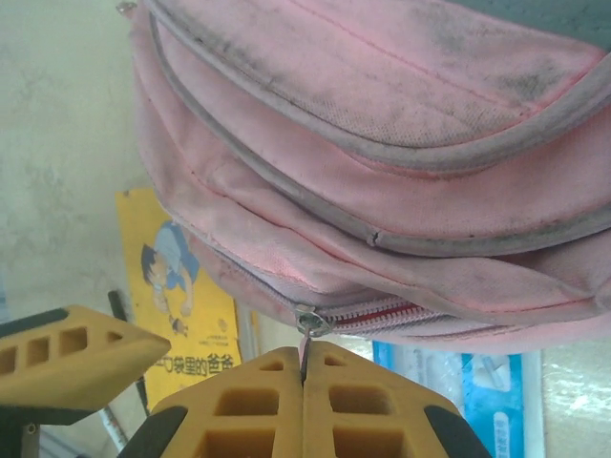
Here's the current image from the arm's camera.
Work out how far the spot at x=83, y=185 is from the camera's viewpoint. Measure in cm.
38 cm
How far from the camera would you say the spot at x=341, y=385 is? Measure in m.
0.07 m
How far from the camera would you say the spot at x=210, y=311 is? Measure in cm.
28 cm
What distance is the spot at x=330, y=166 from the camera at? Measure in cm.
12 cm
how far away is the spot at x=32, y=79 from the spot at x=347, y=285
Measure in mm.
460 mm
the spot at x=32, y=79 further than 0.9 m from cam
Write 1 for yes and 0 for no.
0
